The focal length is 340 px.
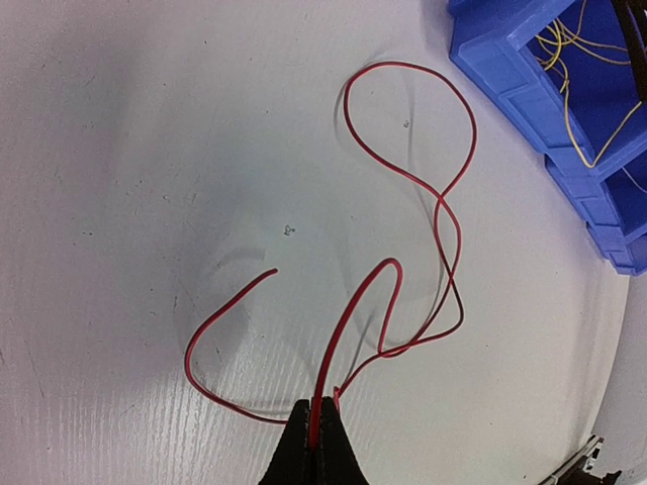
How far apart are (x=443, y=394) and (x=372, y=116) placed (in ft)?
0.575

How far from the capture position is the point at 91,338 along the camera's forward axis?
104 millimetres

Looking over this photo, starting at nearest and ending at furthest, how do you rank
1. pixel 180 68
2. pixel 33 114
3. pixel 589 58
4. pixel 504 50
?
pixel 33 114 → pixel 180 68 → pixel 504 50 → pixel 589 58

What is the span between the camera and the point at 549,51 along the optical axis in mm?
250

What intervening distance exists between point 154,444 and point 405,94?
0.209 m

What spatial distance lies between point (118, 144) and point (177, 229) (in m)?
0.039

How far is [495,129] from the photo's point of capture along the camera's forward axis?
0.218 metres

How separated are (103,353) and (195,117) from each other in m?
0.095

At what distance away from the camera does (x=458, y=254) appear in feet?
0.644

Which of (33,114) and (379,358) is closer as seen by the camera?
(33,114)

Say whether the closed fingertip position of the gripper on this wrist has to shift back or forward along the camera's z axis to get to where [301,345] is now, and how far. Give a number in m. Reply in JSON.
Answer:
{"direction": "forward", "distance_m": 0.053}

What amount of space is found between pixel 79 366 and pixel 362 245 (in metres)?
0.132

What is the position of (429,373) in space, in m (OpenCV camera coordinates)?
(0.070, 0.082, 0.189)

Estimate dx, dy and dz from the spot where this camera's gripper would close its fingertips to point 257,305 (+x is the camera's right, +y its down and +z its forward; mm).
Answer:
(-22, -25, 43)

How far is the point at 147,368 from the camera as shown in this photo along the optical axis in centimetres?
11.4

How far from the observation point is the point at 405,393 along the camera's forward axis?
0.592 feet

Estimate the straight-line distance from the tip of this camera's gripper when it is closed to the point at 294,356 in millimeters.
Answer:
52

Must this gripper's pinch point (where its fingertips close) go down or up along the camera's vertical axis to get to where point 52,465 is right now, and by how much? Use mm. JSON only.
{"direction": "down", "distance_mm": 41}

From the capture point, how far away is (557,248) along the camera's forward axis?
28.0cm

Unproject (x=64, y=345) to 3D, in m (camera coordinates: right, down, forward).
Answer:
(-0.091, 0.039, 0.099)

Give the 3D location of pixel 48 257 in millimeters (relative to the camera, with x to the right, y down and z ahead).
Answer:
(-93, 7, 96)

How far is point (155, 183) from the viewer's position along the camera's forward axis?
0.115 metres

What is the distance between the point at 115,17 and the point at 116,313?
0.115m

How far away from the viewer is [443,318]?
0.192 metres

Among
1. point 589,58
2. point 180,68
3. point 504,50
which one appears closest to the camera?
point 180,68

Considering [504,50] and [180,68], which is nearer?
[180,68]

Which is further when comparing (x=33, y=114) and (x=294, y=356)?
(x=294, y=356)
